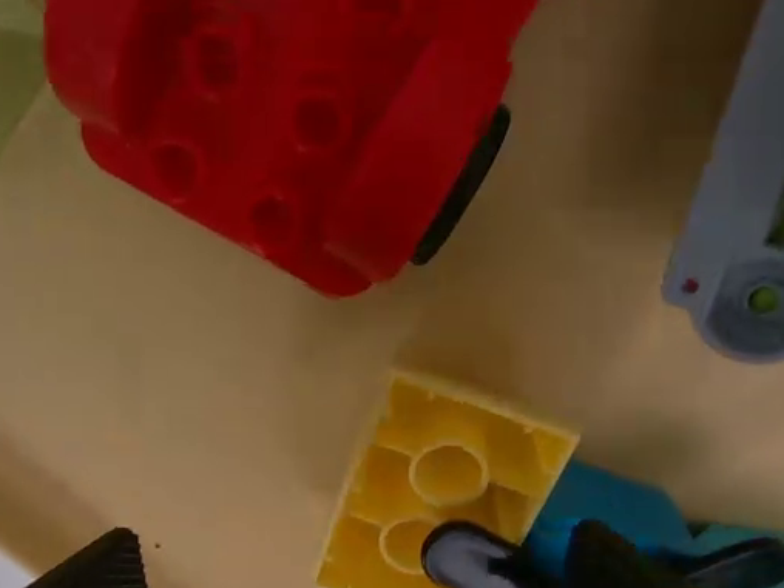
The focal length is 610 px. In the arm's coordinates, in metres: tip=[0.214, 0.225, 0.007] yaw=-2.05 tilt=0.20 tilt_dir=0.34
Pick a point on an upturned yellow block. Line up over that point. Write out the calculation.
Upturned yellow block: at (371, 527)
Where the gripper would land: (367, 506)
Gap right in the picture ≈ 0.000 m
Gap up in the picture ≈ -0.007 m
Picture right, in the arm's axes = (cos(yaw), sin(yaw)) = (cos(-2.05), sin(-2.05)) = (-0.461, -0.887)
Picture up, in the arm's axes = (-sin(yaw), cos(yaw)) = (0.887, -0.461)
Move = gap right × picture right + gap up × picture up = 0.000 × (-0.461, -0.887) + (-0.007) × (0.887, -0.461) = (-0.006, 0.003) m
Goal = tip + move = (0.214, 0.225) + (-0.006, 0.003) = (0.208, 0.228) m
Length of the move = √((-0.006)² + 0.003²) = 0.007 m
Lined up already (within 0.02 m)? 0.007 < 0.02, so yes
